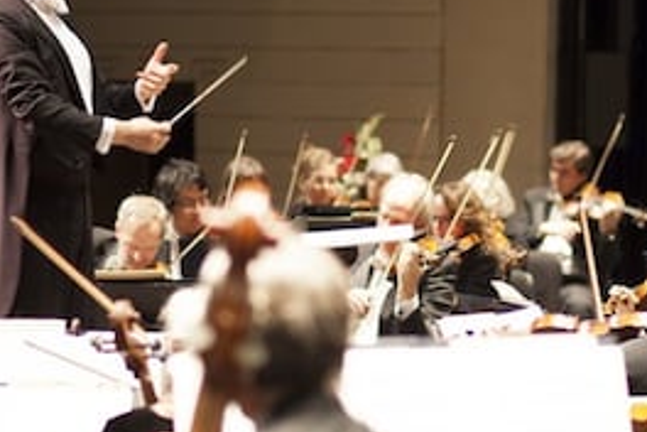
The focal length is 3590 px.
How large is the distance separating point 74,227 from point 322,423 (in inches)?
204

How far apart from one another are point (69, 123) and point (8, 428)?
2516 mm

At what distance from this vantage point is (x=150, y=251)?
1210 cm

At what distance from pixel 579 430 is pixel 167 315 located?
0.86 meters

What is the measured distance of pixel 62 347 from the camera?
8.07 metres

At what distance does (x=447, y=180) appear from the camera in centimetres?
1994

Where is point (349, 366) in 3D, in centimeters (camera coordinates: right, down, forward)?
(5, 28, 655)

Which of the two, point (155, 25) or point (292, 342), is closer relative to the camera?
point (292, 342)

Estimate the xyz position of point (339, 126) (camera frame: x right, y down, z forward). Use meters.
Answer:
(0.09, -0.50, 20.24)

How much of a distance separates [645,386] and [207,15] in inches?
495

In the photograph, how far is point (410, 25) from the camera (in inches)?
794

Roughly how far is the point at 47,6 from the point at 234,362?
5327 millimetres

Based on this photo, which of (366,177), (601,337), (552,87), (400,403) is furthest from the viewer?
(552,87)

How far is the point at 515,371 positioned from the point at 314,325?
8.31 ft

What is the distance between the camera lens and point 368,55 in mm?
20267

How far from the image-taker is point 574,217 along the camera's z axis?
51.8 ft

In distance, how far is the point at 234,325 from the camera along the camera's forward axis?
13.7 ft

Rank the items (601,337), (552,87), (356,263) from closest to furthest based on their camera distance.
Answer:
(601,337)
(356,263)
(552,87)

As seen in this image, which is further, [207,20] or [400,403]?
[207,20]

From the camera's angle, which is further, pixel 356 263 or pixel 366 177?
pixel 366 177

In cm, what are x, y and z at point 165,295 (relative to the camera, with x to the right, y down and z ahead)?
(-42, 21, 965)

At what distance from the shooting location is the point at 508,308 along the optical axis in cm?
1137

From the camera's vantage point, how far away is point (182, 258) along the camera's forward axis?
12631 millimetres
